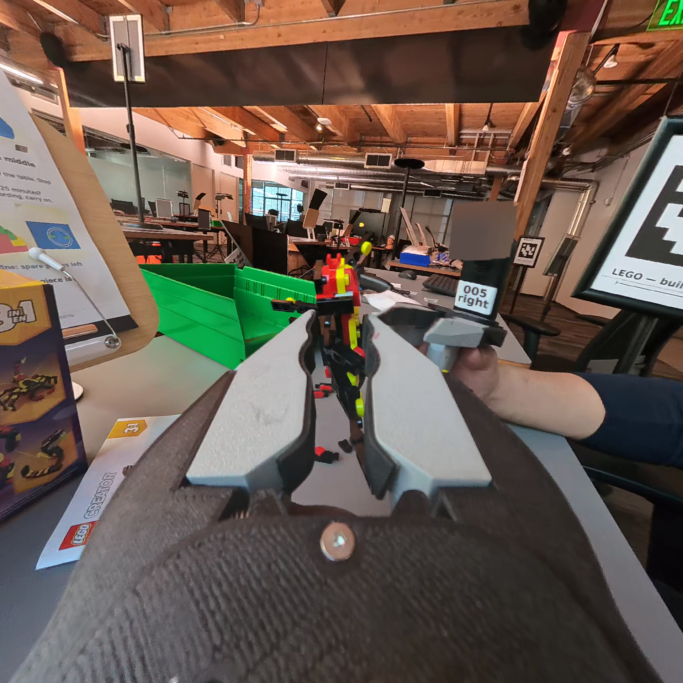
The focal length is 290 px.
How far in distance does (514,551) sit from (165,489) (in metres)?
0.069

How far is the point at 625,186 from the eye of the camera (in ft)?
14.758

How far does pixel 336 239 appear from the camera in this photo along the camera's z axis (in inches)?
168.38

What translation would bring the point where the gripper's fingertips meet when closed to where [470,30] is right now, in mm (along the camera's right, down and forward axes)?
(1297, -3117, 2729)

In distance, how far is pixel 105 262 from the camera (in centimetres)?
29.0

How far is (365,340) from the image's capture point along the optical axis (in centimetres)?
12.9

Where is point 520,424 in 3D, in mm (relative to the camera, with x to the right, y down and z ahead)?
(221, 103, 354)

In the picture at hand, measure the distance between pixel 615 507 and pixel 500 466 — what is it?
174.4 centimetres

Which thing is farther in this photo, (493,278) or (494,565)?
(493,278)

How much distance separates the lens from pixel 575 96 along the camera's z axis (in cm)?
317.3

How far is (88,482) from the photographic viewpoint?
0.198 meters

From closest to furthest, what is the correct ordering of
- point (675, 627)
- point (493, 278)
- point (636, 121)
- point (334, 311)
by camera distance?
point (334, 311)
point (675, 627)
point (493, 278)
point (636, 121)

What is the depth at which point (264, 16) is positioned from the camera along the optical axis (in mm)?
3461

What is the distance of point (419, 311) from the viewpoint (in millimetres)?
248

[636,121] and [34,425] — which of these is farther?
[636,121]

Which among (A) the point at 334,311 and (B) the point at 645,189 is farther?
(B) the point at 645,189

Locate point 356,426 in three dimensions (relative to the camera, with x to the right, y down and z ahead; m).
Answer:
(0.008, 0.043, 0.145)

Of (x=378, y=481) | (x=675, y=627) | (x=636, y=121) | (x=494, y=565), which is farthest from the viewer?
(x=636, y=121)

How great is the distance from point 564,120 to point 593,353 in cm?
430.0

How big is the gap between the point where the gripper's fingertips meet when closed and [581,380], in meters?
0.358

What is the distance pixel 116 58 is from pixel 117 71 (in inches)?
2.42

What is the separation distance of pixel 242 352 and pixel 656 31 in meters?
4.454

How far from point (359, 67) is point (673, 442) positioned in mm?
4446

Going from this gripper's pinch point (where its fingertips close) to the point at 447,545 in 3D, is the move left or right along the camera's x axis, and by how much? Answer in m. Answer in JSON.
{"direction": "right", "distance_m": 0.019}

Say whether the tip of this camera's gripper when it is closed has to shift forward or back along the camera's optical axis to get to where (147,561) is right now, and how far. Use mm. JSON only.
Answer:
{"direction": "back", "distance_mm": 102}

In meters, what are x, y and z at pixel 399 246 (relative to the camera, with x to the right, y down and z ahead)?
(0.972, -1.590, 4.787)

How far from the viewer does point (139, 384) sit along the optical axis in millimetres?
329
